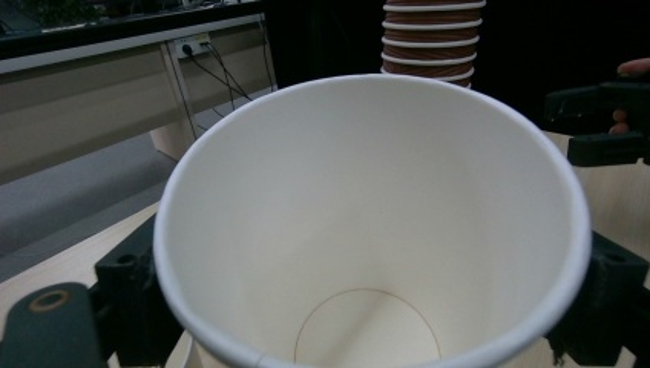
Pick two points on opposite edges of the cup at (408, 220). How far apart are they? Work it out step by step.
Physical span ~ 8.7 cm
Opposite edges: (157, 220), (589, 220)
Apparent span = 589 - 157 = 432 px
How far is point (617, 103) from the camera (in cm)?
28.0
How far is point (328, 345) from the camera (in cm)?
13.8
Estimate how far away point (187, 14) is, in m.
1.00
